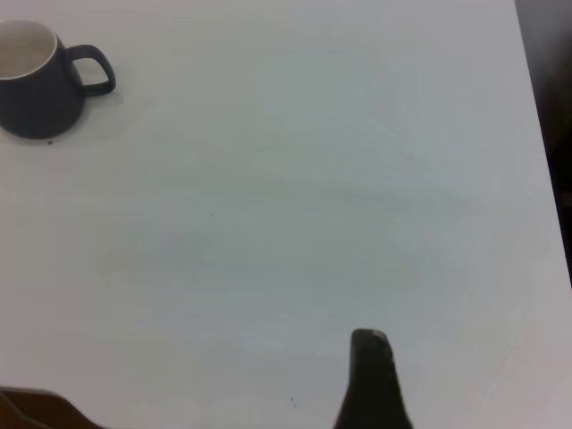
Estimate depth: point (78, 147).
About 0.556 m
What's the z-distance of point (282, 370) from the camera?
About 0.458 m
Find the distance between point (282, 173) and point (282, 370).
About 0.197 m
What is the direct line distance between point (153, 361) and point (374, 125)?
About 0.329 m
